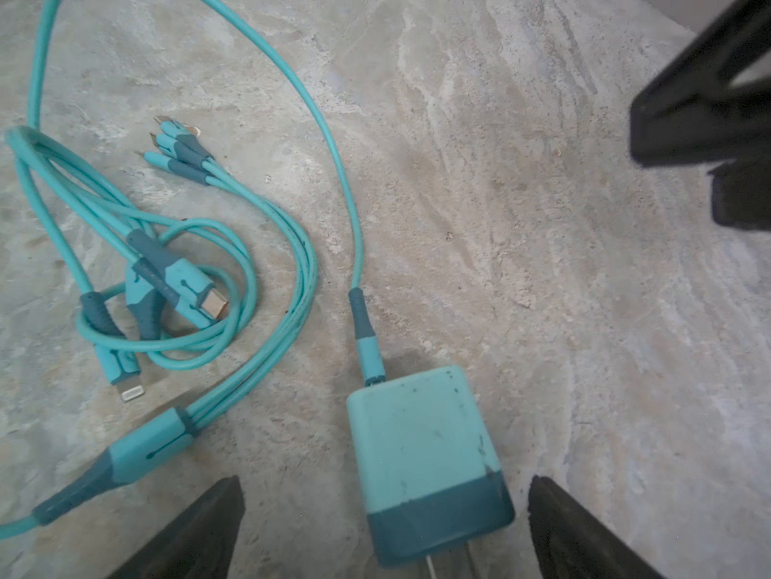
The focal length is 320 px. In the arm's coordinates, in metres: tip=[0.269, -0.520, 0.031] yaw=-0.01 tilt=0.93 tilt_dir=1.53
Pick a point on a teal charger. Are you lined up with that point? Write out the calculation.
Teal charger: pixel (430, 471)
Going straight down, the gripper lands at: (381, 495)
Gap right in the image ≈ 0.014 m
Gap up in the image ≈ 0.006 m
Image right, in the arm's axes = (cos(yaw), sin(yaw)) = (cos(-0.01), sin(-0.01)) = (1.000, -0.010)
Image up, in the arm's axes = (-sin(yaw), cos(yaw)) = (0.010, 1.000)
Move = gap right × image right + gap up × image up = 0.014 × (1.000, -0.010) + 0.006 × (0.010, 1.000) = (0.014, 0.006) m
New position = tip + move = (0.269, -0.520) + (0.014, 0.006) = (0.283, -0.514) m
Distance to move = √(0.014² + 0.006²) = 0.015 m
Lined up (within 0.02 m)? 0.015 < 0.02, so yes
